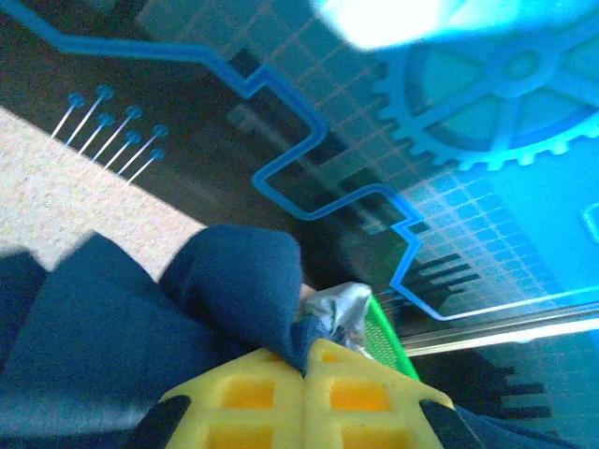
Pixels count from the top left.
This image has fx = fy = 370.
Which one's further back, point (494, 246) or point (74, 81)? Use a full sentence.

Of point (494, 246) and point (74, 81), the more distant from the viewpoint is point (494, 246).

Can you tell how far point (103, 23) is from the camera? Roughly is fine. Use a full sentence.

The depth of point (103, 23) is 14 inches.

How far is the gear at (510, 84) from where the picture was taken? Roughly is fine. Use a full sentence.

The image puts the gear at (510, 84) at a depth of 15 inches.

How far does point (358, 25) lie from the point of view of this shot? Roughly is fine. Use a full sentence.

The image puts point (358, 25) at a depth of 13 inches.

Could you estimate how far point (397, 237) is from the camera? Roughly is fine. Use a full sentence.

From where the picture was taken, point (397, 237) is about 24 inches away.

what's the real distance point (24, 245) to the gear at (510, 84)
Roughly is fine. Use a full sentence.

Measured point to point, point (24, 245) and the gear at (510, 84) are 22 inches apart.

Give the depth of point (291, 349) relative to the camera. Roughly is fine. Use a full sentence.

The distance from the camera to point (291, 349) is 3 inches.

